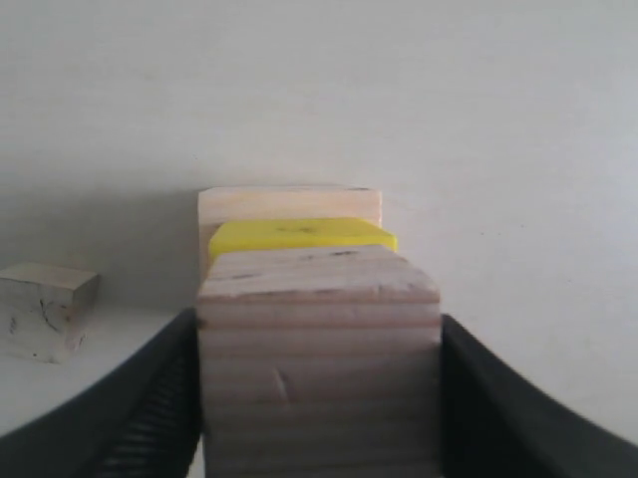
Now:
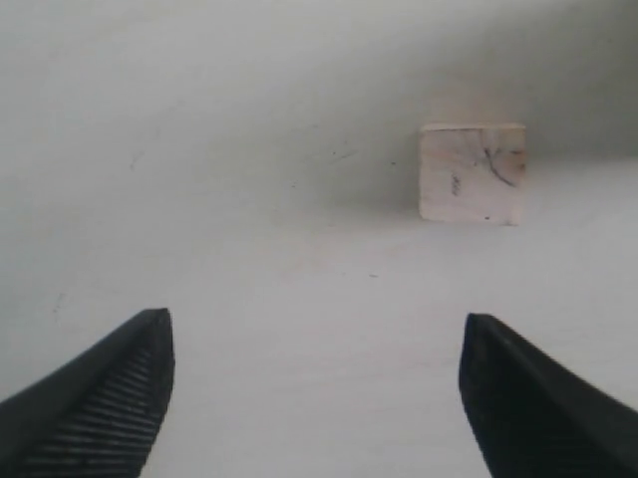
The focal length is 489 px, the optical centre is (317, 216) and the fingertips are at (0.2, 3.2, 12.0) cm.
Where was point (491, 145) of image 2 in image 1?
[45, 298]
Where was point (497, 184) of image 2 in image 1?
[46, 329]
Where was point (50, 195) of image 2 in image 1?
out of view
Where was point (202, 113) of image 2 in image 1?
out of view
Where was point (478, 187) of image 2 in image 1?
[31, 329]
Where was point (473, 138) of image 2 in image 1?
[31, 289]
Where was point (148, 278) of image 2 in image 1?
out of view
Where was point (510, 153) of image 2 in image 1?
[60, 306]
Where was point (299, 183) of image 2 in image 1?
out of view
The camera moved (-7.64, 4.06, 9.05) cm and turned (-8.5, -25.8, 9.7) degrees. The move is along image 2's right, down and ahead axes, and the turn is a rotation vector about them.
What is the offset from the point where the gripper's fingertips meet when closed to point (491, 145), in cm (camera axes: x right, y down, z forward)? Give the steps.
In image 1: (45, 298)
Lens distortion: small
With the camera's turn undone = (45, 298) rotated by (8.5, 25.8, -9.7) degrees = (300, 240)
Parallax in x = 300 - 491 = -191 px
Pixels from centre = 300 - 317 = -17 px
Depth = (focal length · move right - pixels from centre · move ahead) / parallax = (489 · (-7.64) - (-17) · 9.05) / (-191) = (-3735.96 - (-153.85)) / (-191) = -3582.11 / (-191) = 18.8 cm
Right of the camera = (x - centre x) · depth / focal length = (491 - 317) · 18.8 / 489 = 6.7 cm
Down from the camera = (y - centre y) · depth / focal length = (145 - 216) · 18.8 / 489 = -2.7 cm
From the fingertips = (right, down, depth) - fingertips = (6.7, -2.7, 18.8) - (0.2, 3.2, 12.0) = (6.5, -5.9, 6.8) cm
Between the fingers? no
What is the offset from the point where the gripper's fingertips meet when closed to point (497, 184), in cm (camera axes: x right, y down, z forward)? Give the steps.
In image 1: (46, 329)
Lens distortion: small
With the camera's turn undone = (46, 329) rotated by (8.5, 25.8, -9.7) degrees = (306, 266)
Parallax in x = 306 - 497 = -191 px
Pixels from centre = 306 - 317 = -11 px
Depth = (focal length · move right - pixels from centre · move ahead) / parallax = (489 · (-7.64) - (-11) · 9.05) / (-191) = (-3735.96 - (-99.55)) / (-191) = -3636.41 / (-191) = 19.0 cm
Right of the camera = (x - centre x) · depth / focal length = (497 - 317) · 19.0 / 489 = 7.0 cm
Down from the camera = (y - centre y) · depth / focal length = (184 - 216) · 19.0 / 489 = -1.2 cm
From the fingertips = (right, down, depth) - fingertips = (7.0, -1.2, 19.0) - (0.2, 3.2, 12.0) = (6.8, -4.4, 7.0) cm
Between the fingers? no
